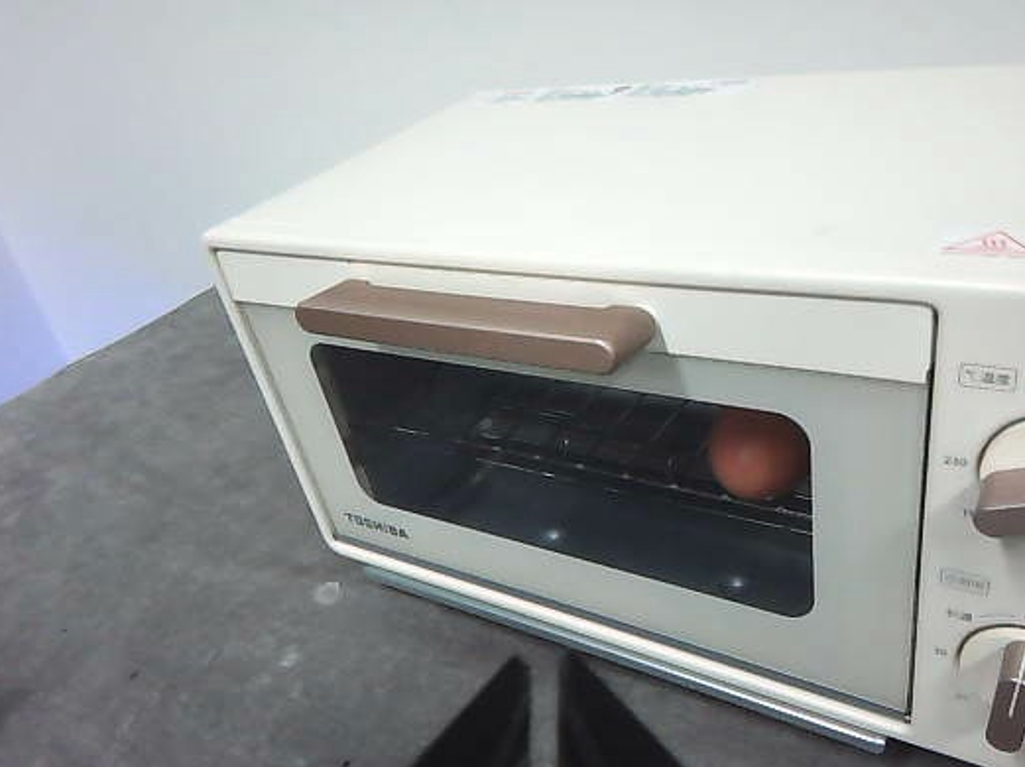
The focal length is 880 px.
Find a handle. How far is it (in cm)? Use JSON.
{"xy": [583, 339], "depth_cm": 25.8}
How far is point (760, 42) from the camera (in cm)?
61.8
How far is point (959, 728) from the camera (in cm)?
30.1
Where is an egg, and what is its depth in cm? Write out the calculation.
Location: (748, 467)
Edge pixels: (709, 453), (809, 453)
Apparent size = 809 - 709 = 100 px
Physical size ≈ 3.3 cm
Distance = focal length · physical size / apparent size = 880 · 3.3 / 100 = 29.0 cm
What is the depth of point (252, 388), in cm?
70.5
